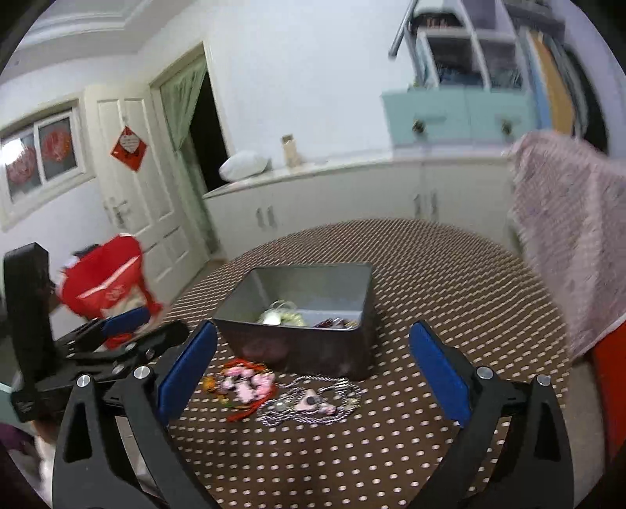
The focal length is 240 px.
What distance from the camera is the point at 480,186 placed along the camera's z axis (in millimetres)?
768

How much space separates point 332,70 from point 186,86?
55.17 inches

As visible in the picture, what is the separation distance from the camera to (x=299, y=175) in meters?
1.027

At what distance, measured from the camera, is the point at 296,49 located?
3.550 ft

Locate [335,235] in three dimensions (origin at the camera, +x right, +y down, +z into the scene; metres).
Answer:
(0.046, -0.039, 0.481)

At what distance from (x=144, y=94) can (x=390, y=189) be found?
2289 millimetres

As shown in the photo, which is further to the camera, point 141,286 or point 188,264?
point 188,264

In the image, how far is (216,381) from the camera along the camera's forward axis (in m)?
0.216

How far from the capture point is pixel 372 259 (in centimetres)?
36.8

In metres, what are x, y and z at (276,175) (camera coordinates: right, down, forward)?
(-0.186, -0.411, 1.182)

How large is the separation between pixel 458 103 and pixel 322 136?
832 mm

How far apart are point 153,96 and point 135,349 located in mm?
2575

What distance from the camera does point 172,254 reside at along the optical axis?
190.3cm

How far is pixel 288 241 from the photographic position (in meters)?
0.507

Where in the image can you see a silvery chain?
(313, 403)

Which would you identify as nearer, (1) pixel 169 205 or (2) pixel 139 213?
(2) pixel 139 213

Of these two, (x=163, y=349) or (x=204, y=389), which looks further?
(x=204, y=389)

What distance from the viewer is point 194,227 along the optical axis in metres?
2.230

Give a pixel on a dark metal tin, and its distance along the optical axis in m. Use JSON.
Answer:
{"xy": [308, 313], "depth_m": 0.287}
